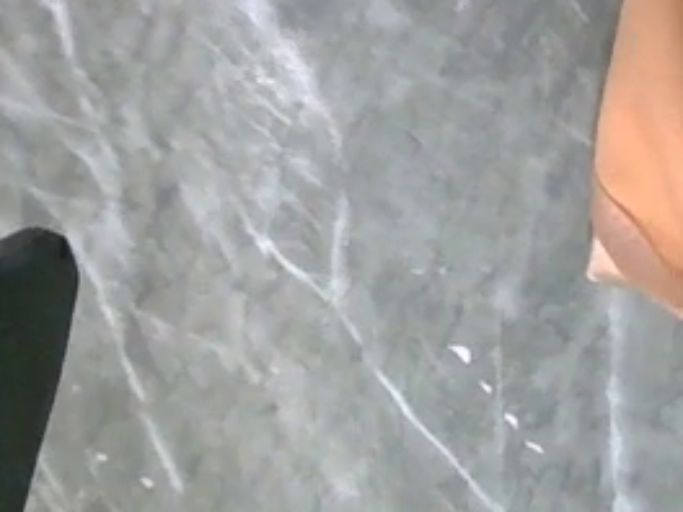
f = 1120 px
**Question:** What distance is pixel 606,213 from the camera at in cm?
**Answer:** 23.7

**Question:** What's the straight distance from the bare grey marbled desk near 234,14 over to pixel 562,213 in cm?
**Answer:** 9.3

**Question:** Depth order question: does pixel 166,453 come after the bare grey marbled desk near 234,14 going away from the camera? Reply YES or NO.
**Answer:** YES.

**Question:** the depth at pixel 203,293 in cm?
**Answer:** 30.7

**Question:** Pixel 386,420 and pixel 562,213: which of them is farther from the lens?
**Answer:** pixel 386,420

